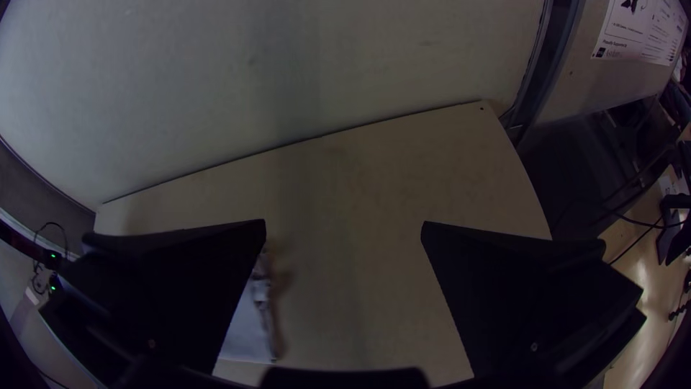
Which object, pixel x=253, y=79 or pixel x=255, y=179, has more distance to the camera? -> pixel x=255, y=179
Judging from the image, how far is pixel x=286, y=184 from pixel x=253, y=79? Give it in cm. -> about 18.4cm
Relative to the camera, is pixel x=309, y=38 nearer than pixel x=286, y=184? Return a boolean. -> true
Would you say pixel x=204, y=136 or pixel x=261, y=368 is farther from the camera? -> pixel x=204, y=136
what is distance of pixel x=223, y=26 to the camera
Give it in cm. -> about 26.4cm
